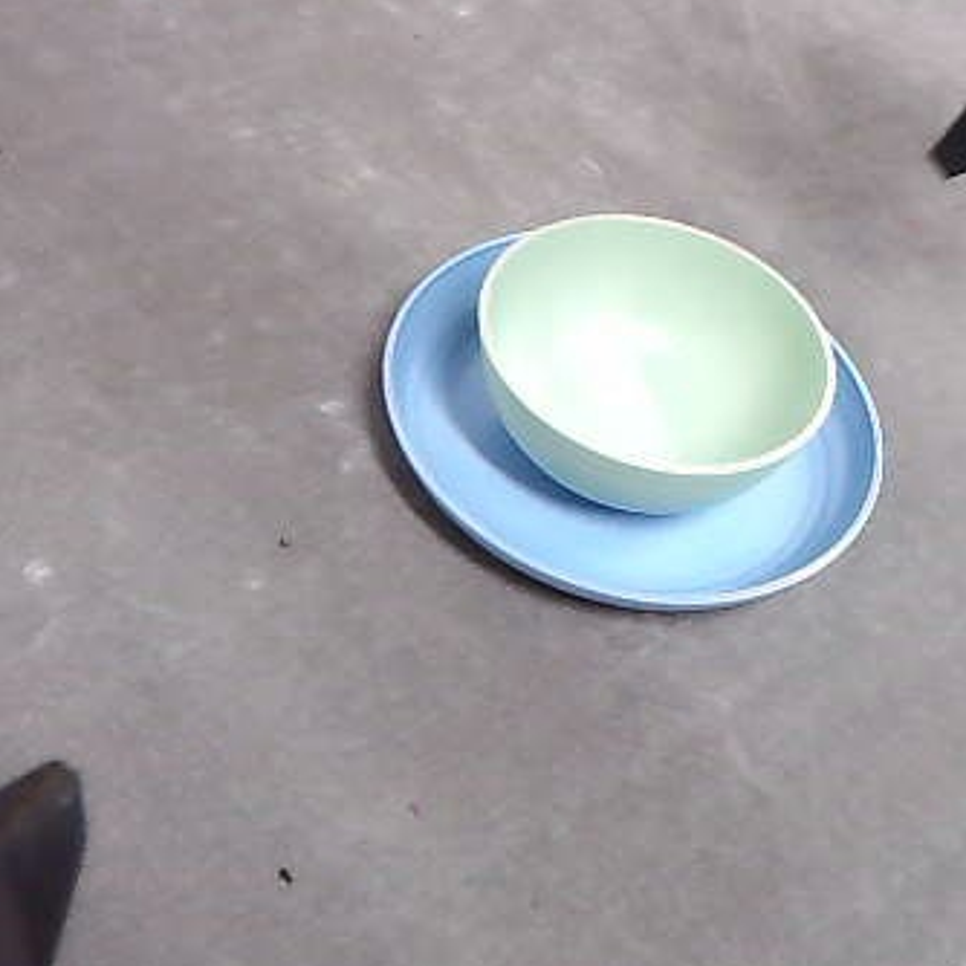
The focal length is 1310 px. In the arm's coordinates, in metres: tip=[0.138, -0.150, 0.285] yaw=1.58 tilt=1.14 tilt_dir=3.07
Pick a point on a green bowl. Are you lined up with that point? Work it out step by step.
Green bowl: at (657, 365)
Going straight down, the gripper lands: below the image
Offset right in the image ≈ 0.077 m
Offset up in the image ≈ 0.358 m
Image right, in the arm's axes = (cos(yaw), sin(yaw)) = (cos(1.58), sin(1.58)) = (-0.009, 1.000)
Image up, in the arm's axes = (-sin(yaw), cos(yaw)) = (-1.000, -0.009)
Move = offset right × image right + offset up × image up = 0.077 × (-0.009, 1.000) + 0.358 × (-1.000, -0.009) = (-0.359, 0.074) m
Target = tip + move = (0.138, -0.150) + (-0.359, 0.074) = (-0.221, -0.076) m
Distance to move = √((-0.359)² + 0.074²) = 0.367 m
Lined up (within 0.02 m)? 0.367 ≥ 0.02, so no
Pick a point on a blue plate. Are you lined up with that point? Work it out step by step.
Blue plate: at (767, 539)
Going straight down, the gripper lands: below the image
Offset right in the image ≈ 0.116 m
Offset up in the image ≈ 0.268 m
Image right, in the arm's axes = (cos(yaw), sin(yaw)) = (cos(1.58), sin(1.58)) = (-0.009, 1.000)
Image up, in the arm's axes = (-sin(yaw), cos(yaw)) = (-1.000, -0.009)
Move = offset right × image right + offset up × image up = 0.116 × (-0.009, 1.000) + 0.268 × (-1.000, -0.009) = (-0.269, 0.114) m
Target = tip + move = (0.138, -0.150) + (-0.269, 0.114) = (-0.131, -0.036) m
Distance to move = √((-0.269)² + 0.114²) = 0.292 m
Lined up (within 0.02 m)? 0.292 ≥ 0.02, so no
